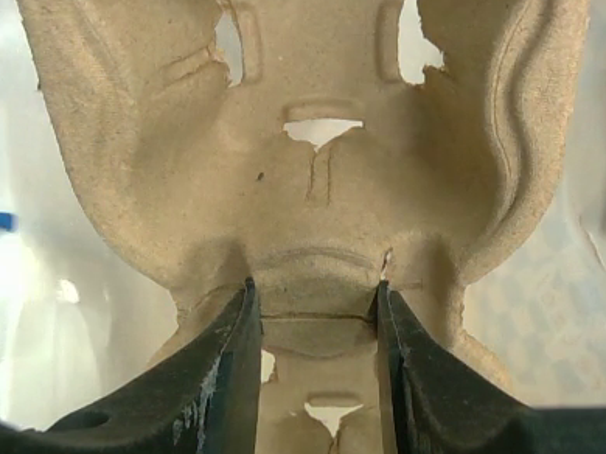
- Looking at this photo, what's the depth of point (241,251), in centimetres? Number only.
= 14.5
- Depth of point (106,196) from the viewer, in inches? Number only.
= 5.3
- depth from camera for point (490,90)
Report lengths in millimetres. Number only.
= 118
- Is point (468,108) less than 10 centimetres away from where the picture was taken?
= Nope
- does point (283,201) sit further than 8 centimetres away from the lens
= Yep
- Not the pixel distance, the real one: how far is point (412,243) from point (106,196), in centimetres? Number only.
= 6.9
